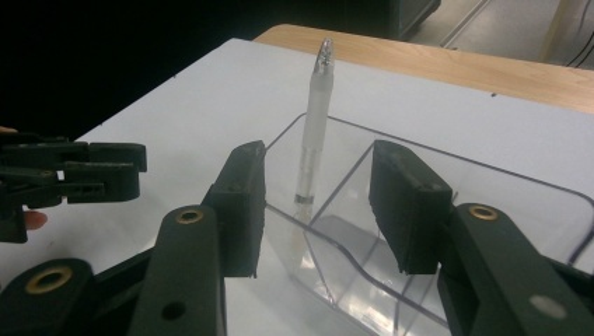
**Estimate the true distance between the surface at (296,181) and the surface at (157,202). (in cm)**
About 17 cm.

**Where along the depth axis is the surface at (296,181), counting from the camera? (in cm)**
About 18 cm.

**Is the surface at (294,125) at a shallower depth than the surface at (499,69)?**
Yes.

